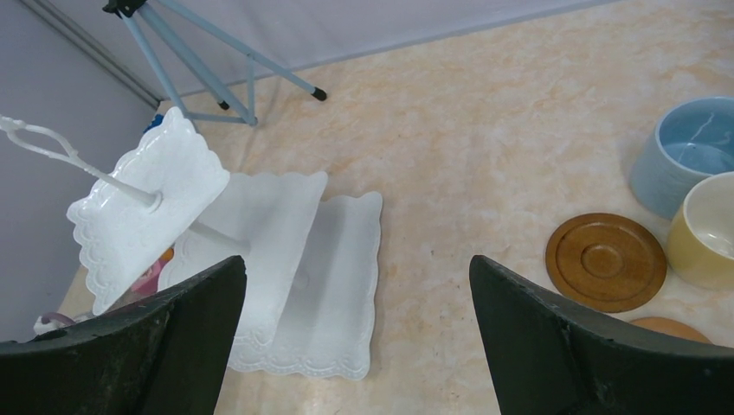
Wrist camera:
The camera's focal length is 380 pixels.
Which way must the camera pan, right or left, for the cream mug at (714, 228) to leave the frame without ever passing the middle? Answer: Left.
If you covered the left half of this photo with your hand, would most of the brown coaster at (606, 262) still be visible? Answer: Yes.
Hit the brown coaster at (606, 262) from its right side, as seen in the image: would it move toward the picture's middle? Answer: Yes.
